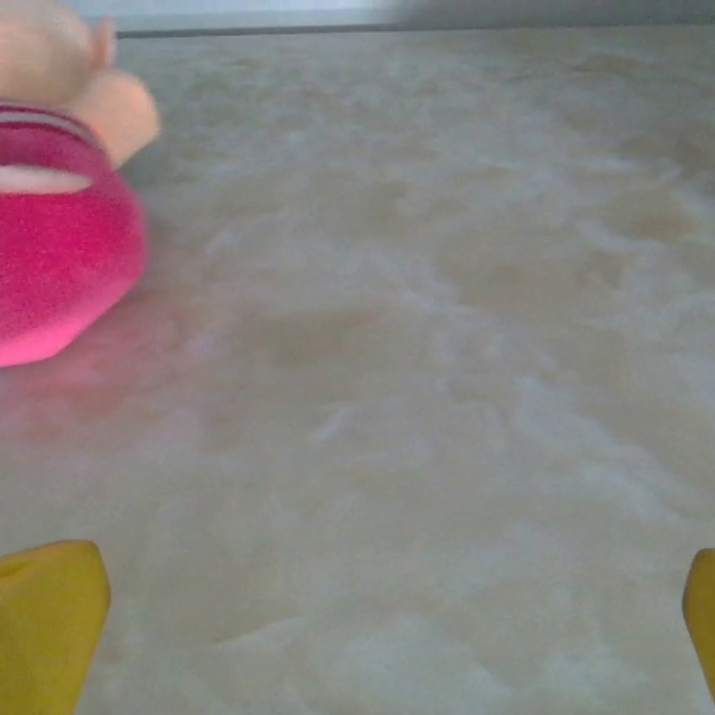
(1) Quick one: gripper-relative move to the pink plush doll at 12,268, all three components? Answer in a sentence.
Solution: The hand-frame displacement from the fingertips to the pink plush doll at 12,268 is 112 mm to the left, 22 mm up and 89 mm forward.
